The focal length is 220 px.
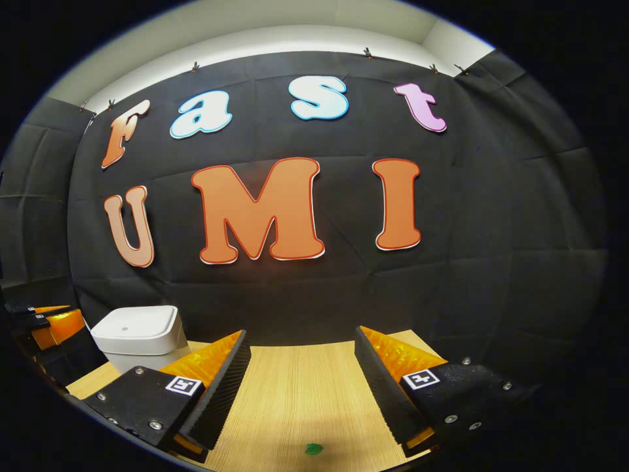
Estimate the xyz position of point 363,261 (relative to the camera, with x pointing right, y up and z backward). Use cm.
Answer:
(14.3, -8.2, -59.9)

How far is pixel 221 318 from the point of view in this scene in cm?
58.8

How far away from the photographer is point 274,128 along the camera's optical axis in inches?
21.26

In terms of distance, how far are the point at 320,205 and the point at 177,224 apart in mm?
431

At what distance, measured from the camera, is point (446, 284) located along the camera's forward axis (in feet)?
2.092

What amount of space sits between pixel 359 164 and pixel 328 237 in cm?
25.7

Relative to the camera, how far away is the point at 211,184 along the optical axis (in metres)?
0.535

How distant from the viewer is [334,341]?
630mm

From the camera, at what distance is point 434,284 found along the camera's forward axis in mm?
634

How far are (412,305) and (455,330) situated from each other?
290mm

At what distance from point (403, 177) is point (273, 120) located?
0.433 metres

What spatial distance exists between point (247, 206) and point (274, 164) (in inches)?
6.07

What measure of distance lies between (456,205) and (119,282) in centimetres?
122.0

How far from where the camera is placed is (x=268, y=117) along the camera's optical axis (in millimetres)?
536

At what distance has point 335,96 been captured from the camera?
0.546 meters

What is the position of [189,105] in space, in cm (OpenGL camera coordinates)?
(-41.5, 52.4, -49.8)

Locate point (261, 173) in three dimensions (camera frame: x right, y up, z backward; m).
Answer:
(-0.145, 0.198, -0.551)

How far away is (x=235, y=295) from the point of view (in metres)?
0.582
